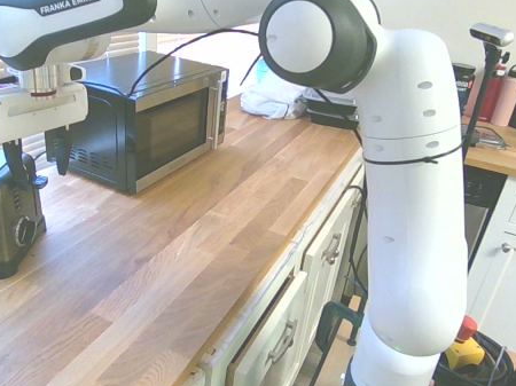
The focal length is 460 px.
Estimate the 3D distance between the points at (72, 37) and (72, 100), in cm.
27.7
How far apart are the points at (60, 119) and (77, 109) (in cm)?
4.3
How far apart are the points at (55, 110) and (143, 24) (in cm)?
32.5
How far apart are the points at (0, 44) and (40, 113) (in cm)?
19.4
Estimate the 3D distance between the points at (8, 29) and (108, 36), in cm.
15.3
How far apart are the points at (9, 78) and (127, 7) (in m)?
0.296
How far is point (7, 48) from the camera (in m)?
0.582
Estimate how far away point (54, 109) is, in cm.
78.4
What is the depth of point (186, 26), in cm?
56.1
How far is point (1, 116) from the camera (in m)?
0.696
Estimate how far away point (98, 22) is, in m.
0.541
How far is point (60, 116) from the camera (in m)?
0.800
